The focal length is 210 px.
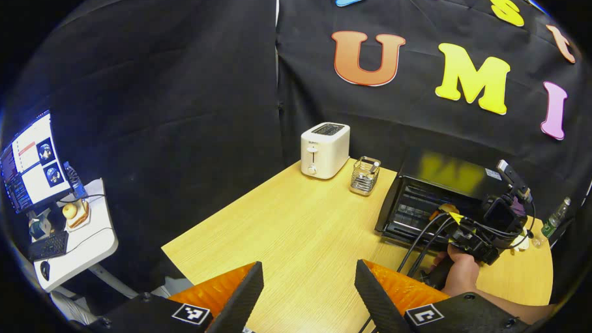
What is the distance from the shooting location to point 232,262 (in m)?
0.380

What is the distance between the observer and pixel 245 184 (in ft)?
3.270

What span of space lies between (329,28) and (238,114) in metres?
0.590

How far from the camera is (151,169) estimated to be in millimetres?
654

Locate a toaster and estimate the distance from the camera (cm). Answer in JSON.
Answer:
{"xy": [325, 149], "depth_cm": 61.5}

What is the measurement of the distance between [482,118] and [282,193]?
31.95 inches

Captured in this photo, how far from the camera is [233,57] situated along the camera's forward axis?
0.715m

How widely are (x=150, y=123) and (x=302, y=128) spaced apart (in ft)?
2.192

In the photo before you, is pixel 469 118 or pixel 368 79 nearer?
pixel 469 118

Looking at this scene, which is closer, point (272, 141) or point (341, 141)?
point (341, 141)

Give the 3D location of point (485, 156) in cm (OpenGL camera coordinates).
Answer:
(74.1, 6.1, -57.0)

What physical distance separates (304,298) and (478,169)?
1.738 ft

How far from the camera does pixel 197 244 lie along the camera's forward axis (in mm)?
415

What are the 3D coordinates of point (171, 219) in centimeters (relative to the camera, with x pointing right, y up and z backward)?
(-55.0, -24.7, -76.4)

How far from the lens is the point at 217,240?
43.3 centimetres

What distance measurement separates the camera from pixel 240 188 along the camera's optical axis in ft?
3.223

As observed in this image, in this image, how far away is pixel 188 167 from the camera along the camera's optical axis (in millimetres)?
768

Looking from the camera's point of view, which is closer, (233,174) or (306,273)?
(306,273)
